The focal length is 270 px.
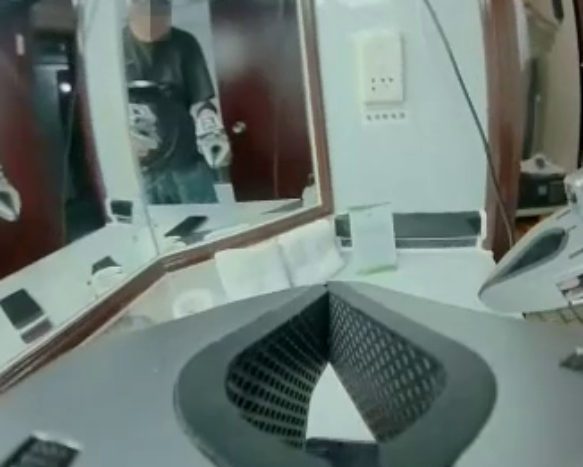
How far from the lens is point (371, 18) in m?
0.404

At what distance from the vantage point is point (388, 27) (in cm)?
40.2

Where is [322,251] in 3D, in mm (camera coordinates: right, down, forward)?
(67, 40, 598)

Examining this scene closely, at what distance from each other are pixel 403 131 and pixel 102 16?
38.81 inches

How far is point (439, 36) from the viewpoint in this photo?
14.93 inches

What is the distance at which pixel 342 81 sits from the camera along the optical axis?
0.490 metres

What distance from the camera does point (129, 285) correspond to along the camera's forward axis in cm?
41.7

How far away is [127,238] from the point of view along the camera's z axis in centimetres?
85.1

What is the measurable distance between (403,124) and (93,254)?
0.923 meters

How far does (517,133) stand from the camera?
1.357 feet

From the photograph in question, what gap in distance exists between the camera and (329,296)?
0.111 metres

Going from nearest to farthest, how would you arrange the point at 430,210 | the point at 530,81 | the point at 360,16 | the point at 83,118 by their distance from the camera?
the point at 360,16
the point at 430,210
the point at 83,118
the point at 530,81

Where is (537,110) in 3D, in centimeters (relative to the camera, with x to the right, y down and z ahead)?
(177.6, -75.8, 133.6)

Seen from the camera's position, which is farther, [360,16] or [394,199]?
[394,199]

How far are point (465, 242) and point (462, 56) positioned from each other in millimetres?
416

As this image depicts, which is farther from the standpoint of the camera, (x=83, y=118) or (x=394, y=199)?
(x=83, y=118)

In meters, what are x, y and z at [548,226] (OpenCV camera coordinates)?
(0.228, 0.011, 0.188)

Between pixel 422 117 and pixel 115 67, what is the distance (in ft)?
2.955

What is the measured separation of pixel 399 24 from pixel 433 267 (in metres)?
0.523

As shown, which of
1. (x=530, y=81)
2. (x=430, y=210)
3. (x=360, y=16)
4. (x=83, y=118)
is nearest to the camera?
(x=360, y=16)

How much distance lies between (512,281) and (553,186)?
6.205 feet

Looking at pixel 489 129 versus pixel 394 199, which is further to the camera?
pixel 394 199

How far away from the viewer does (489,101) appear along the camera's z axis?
0.406 metres
